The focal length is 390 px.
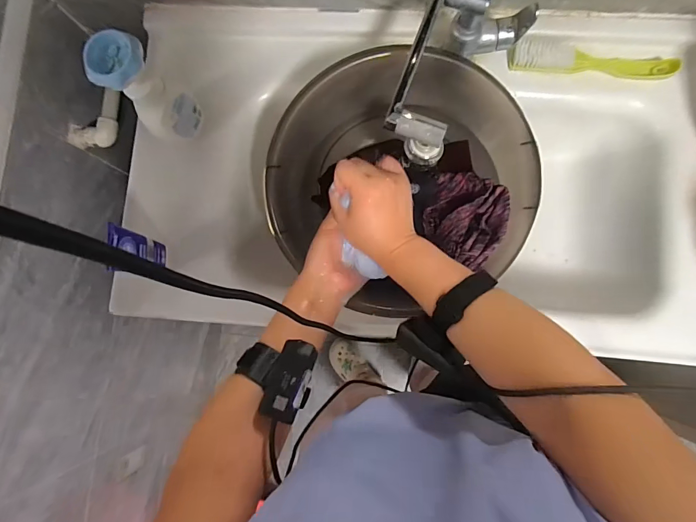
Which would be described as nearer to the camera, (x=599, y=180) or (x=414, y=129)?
(x=414, y=129)

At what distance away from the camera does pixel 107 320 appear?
0.87m

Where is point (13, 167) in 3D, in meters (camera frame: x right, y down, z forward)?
(-0.531, -0.149, 0.626)

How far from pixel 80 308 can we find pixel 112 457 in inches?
15.02

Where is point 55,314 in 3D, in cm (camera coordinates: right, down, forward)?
(-53.3, 9.8, 71.8)

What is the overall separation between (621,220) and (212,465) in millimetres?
691

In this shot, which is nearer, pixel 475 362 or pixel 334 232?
pixel 475 362

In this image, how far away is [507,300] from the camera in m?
0.34

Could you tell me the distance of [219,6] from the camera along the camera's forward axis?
64.6 cm

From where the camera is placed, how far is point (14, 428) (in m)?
0.65

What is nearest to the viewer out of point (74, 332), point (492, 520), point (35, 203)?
point (492, 520)

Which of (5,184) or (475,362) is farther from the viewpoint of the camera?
(5,184)

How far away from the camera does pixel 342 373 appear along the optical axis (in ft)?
4.49

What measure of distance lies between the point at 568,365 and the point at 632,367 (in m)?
0.66

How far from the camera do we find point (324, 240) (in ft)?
1.46

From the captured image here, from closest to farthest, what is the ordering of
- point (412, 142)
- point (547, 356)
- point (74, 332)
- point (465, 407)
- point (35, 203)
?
point (547, 356)
point (465, 407)
point (412, 142)
point (35, 203)
point (74, 332)

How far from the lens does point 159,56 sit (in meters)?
0.68

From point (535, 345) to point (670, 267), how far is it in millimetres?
422

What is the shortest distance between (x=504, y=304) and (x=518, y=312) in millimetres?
13

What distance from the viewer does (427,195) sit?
64.1 cm

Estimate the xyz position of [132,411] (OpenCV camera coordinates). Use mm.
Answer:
(-534, 373, 974)

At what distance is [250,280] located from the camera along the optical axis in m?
0.66

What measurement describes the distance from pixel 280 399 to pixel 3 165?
0.62 m
